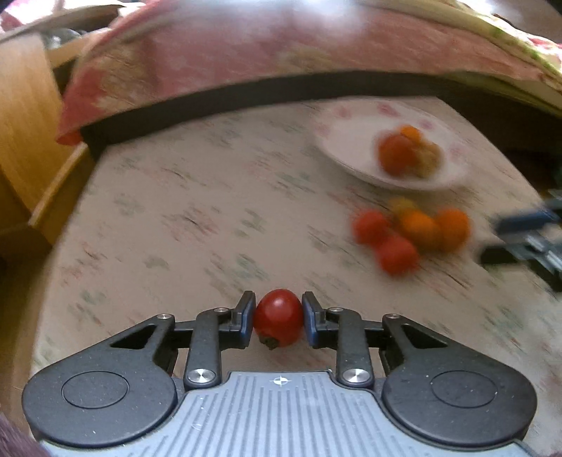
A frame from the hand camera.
Input: Pixel x=480, y=102 and pixel x=247, y=253: distance in cm?
Output: 55.4
Input: Can you see whether pixel x=137, y=72 or pixel x=82, y=396 is farther from the camera?
Output: pixel x=137, y=72
Input: Does the camera see pixel x=276, y=127 at a greater distance than pixel x=247, y=253? Yes or no?
Output: yes
Input: Camera-to-pixel x=346, y=148 range in cm?
Output: 26.7
Input: How far is pixel x=247, y=104 from me, looking through this camera in cm?
Output: 34.3
